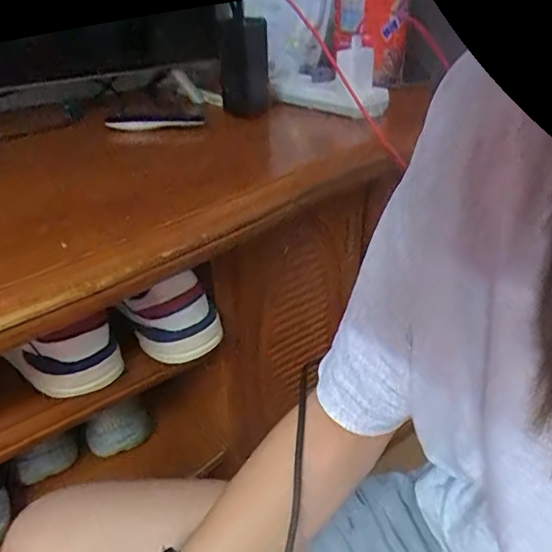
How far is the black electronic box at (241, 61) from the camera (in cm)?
75.6
